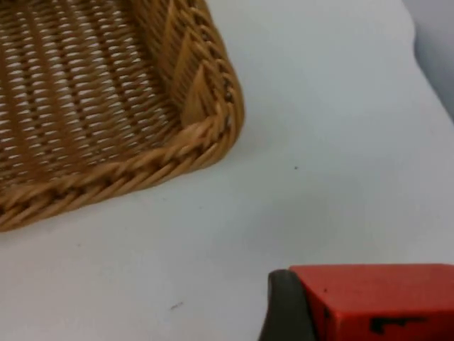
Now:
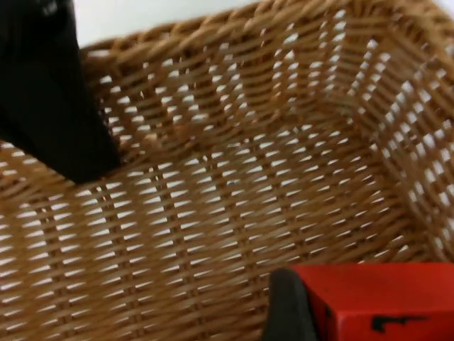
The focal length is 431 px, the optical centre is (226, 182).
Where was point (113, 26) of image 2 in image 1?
out of view
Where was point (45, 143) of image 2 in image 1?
out of view
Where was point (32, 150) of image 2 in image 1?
out of view
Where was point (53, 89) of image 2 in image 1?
out of view
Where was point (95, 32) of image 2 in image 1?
out of view
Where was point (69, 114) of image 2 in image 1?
out of view
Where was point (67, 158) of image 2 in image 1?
out of view
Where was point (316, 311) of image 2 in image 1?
on the gripper
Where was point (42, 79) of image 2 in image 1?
out of view
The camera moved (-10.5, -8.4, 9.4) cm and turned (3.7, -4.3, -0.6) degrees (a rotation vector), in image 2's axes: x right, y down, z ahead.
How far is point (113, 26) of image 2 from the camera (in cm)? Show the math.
Same point in image 1: out of view, so can't triangulate
Depth ≈ 38.0 cm
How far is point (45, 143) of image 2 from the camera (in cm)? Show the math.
Same point in image 1: out of view, so can't triangulate
Depth ≈ 17.3 cm
